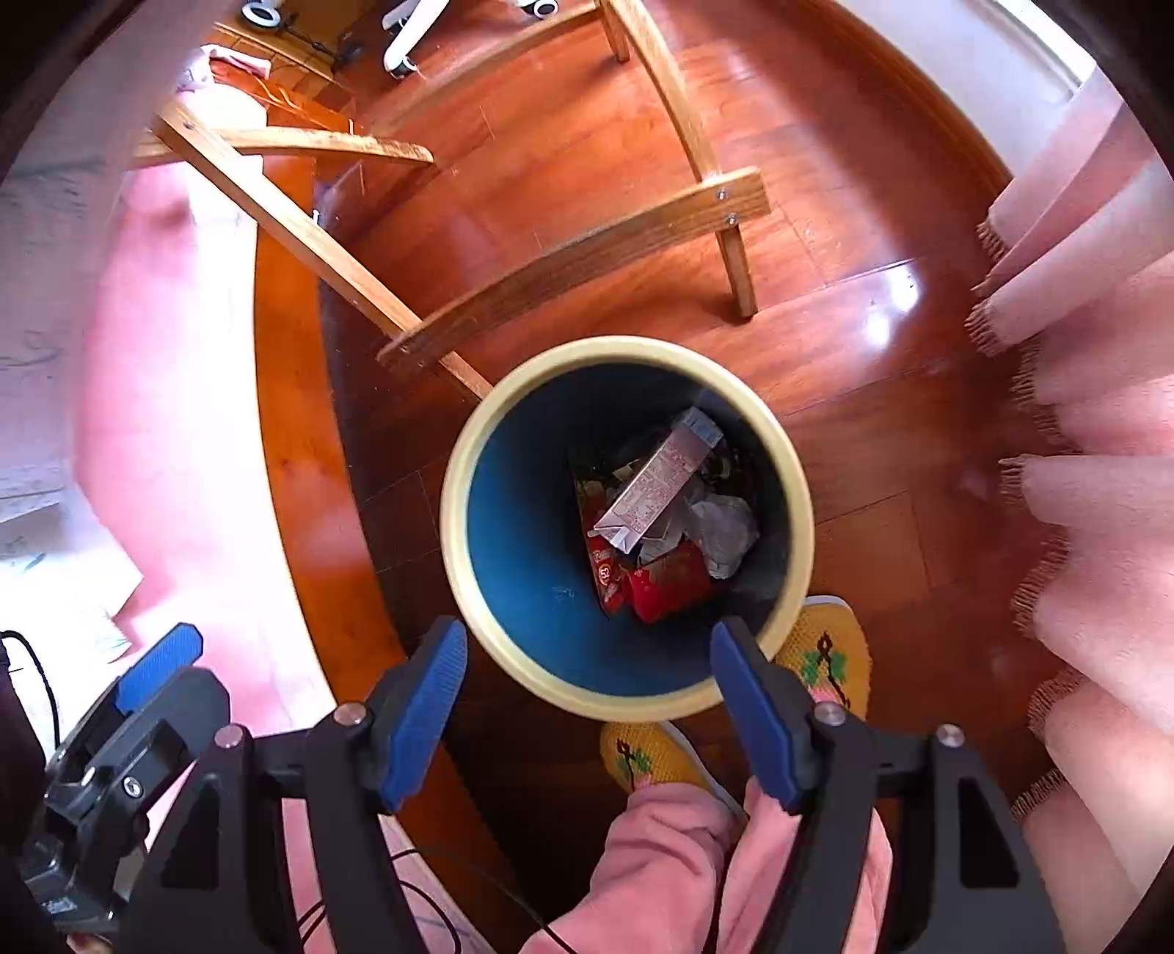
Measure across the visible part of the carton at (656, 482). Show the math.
True size ≈ 3.9 cm
Opposite edges: (640, 469), (675, 498)
Apparent size = √((675 − 640)² + (498 − 469)²) = 45 px
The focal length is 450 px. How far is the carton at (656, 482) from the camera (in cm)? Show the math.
Distance = focal length × true size / apparent size = 450 × 3.9 / 45 = 39.0 cm
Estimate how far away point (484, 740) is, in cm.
62.7
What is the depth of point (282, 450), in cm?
38.3
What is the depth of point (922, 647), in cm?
40.3
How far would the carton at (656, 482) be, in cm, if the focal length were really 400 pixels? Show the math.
Distance = focal length × true size / apparent size = 400 × 3.9 / 45 = 34.7 cm
